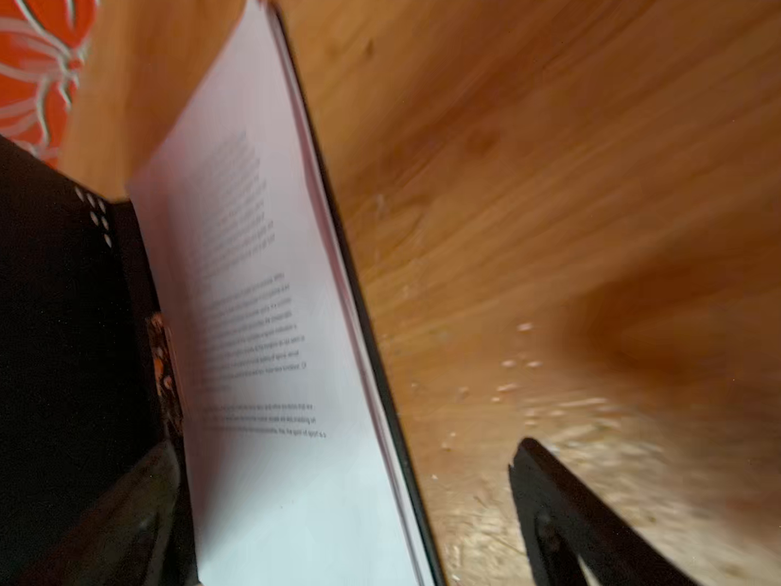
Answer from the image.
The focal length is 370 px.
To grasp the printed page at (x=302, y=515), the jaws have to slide left.
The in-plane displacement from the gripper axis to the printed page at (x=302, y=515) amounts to 2.2 centimeters to the left and 12.4 centimeters down.
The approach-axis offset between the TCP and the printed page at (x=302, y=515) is 5.6 centimeters.
